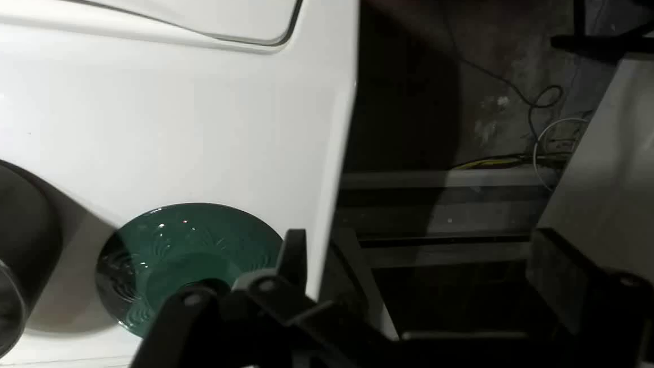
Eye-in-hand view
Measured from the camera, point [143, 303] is 54.0 cm away.
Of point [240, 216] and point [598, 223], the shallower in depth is point [240, 216].
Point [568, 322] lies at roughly 12.8 cm from the camera.
